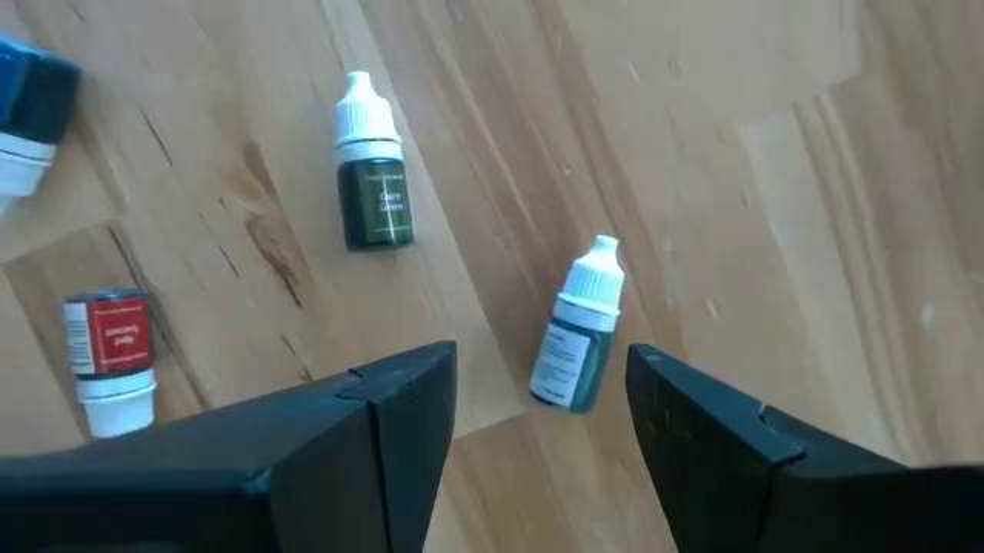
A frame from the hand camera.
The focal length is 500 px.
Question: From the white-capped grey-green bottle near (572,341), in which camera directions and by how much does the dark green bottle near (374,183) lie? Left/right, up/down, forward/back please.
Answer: left 5.2 cm, up 4.2 cm, forward 0.0 cm

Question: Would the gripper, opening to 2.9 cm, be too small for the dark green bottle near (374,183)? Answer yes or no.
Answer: no

